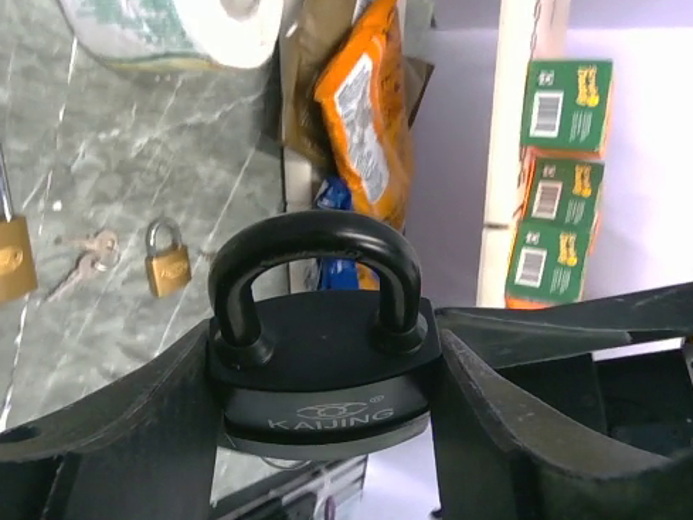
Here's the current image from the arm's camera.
From the lens, pixel column 380, row 55 is about 20.8 inches away.
Pixel column 458, row 41 is at a depth of 36.4 inches.
Along the camera's viewing axis, pixel column 296, row 109 is 20.0 inches out.
The range from the camera to pixel column 457, row 360 is 4.4 inches.
